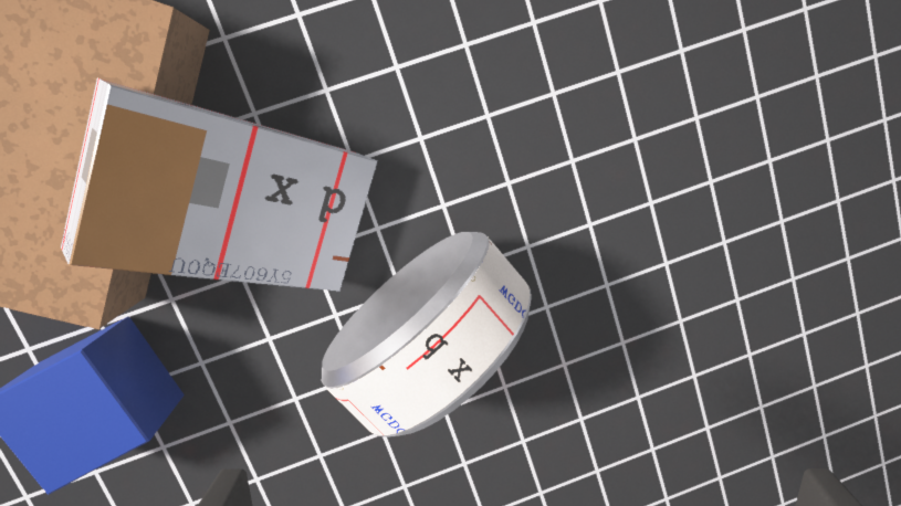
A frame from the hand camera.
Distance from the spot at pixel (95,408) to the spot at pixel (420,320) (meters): 0.13
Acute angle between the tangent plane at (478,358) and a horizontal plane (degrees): 16
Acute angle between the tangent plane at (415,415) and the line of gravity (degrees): 66
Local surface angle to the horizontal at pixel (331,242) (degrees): 32
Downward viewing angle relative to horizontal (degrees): 77
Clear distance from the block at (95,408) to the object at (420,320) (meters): 0.07
